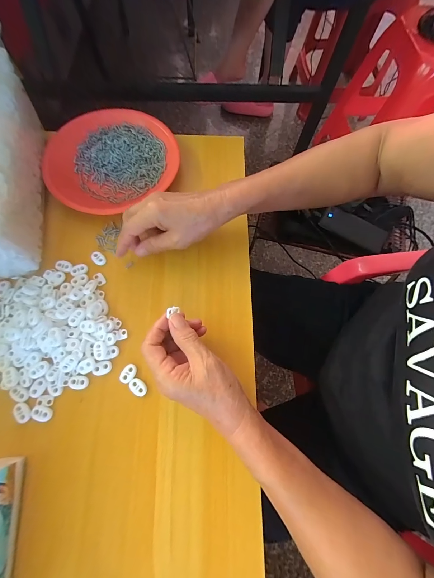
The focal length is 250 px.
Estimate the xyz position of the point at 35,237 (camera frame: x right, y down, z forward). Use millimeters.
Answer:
(-236, -66, 328)

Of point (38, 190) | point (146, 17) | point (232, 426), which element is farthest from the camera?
point (146, 17)

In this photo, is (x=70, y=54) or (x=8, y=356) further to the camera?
(x=70, y=54)

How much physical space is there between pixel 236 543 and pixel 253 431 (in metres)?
0.133

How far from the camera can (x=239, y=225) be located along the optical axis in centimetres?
35.2

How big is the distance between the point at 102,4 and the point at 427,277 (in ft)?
5.651

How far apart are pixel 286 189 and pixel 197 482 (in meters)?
0.356

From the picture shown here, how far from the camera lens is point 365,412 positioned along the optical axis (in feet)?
0.926

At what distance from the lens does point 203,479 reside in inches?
11.27

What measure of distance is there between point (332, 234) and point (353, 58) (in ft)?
3.231

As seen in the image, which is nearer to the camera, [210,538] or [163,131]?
[210,538]

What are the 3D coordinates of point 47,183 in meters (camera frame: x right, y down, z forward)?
(-0.240, -0.150, 0.358)

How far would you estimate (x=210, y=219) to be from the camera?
29.8 centimetres

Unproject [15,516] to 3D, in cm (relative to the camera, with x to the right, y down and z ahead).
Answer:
(-19.9, 22.6, 24.9)

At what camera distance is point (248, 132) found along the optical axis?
115.5 centimetres

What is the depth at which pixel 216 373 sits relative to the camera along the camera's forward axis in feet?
0.804

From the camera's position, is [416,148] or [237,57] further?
[237,57]

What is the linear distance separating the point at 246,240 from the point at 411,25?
0.951 meters

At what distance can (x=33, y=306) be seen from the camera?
311 mm

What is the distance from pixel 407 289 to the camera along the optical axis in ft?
0.715

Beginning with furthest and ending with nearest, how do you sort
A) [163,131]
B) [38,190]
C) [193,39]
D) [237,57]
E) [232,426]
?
1. [193,39]
2. [237,57]
3. [163,131]
4. [38,190]
5. [232,426]

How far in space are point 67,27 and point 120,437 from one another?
1470 millimetres

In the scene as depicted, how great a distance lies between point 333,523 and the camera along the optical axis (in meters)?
0.222
